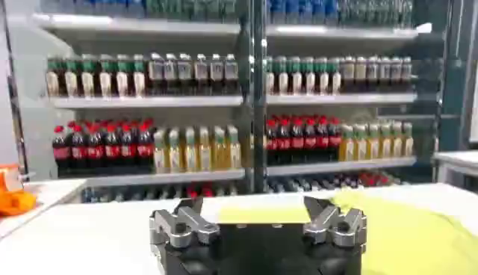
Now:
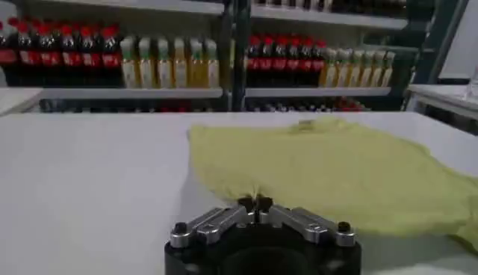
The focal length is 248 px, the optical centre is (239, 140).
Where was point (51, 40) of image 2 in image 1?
[98, 137]
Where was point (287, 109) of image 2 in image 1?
[310, 185]
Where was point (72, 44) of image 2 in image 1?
[114, 139]
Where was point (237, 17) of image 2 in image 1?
[254, 105]
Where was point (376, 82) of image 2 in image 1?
[399, 152]
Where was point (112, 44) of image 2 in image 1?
[146, 136]
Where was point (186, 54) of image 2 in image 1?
[210, 141]
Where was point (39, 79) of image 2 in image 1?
[83, 170]
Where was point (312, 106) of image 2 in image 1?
[336, 180]
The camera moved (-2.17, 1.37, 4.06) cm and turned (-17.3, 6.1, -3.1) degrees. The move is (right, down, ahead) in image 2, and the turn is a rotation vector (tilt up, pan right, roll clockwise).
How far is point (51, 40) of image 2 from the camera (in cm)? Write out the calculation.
In image 1: (98, 137)
Lens distortion: small
Without the rotation = (98, 137) rotated by (17.3, -6.1, 3.1) degrees = (53, 47)
Shift in y = 47 − 40 = 7 px, too small to triangulate
Estimated depth ≈ 94.7 cm
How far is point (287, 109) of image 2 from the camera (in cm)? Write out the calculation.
In image 1: (310, 185)
Lens distortion: small
Without the rotation = (310, 185) rotated by (17.3, -6.1, 3.1) degrees = (281, 112)
Shift in x = 281 − 287 = -6 px, too small to triangulate
Estimated depth ≈ 144.8 cm
